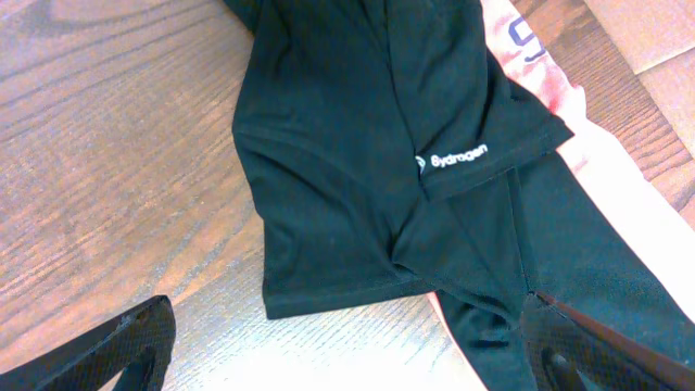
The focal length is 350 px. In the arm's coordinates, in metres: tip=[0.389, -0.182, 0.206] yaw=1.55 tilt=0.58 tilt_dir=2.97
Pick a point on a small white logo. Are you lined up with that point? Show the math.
Small white logo: at (440, 162)
Where the gripper would land: (320, 269)
Error right in the image ≈ 0.100 m
Error up in the image ≈ 0.091 m
Image right, in the arm's axes = (cos(yaw), sin(yaw)) = (cos(1.55), sin(1.55)) = (0.021, 1.000)
Image up, in the arm's axes = (-sin(yaw), cos(yaw)) = (-1.000, 0.021)
Move = error right × image right + error up × image up = 0.100 × (0.021, 1.000) + 0.091 × (-1.000, 0.021) = (-0.089, 0.102) m
Target = tip + move = (0.389, -0.182) + (-0.089, 0.102) = (0.300, -0.080) m
Distance to move = √((-0.089)² + 0.102²) = 0.135 m
Lined up (within 0.02 m)? 0.135 ≥ 0.02, so no
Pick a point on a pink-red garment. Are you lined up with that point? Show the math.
Pink-red garment: at (649, 226)
Where the gripper would land: (320, 269)
Error right in the image ≈ 0.313 m
Error up in the image ≈ 0.041 m
Image right, in the arm's axes = (cos(yaw), sin(yaw)) = (cos(1.55), sin(1.55)) = (0.021, 1.000)
Image up, in the arm's axes = (-sin(yaw), cos(yaw)) = (-1.000, 0.021)
Move = error right × image right + error up × image up = 0.313 × (0.021, 1.000) + 0.041 × (-1.000, 0.021) = (-0.034, 0.314) m
Target = tip + move = (0.389, -0.182) + (-0.034, 0.314) = (0.355, 0.132) m
Distance to move = √((-0.034)² + 0.314²) = 0.316 m
Lined up (within 0.02 m)? 0.316 ≥ 0.02, so no
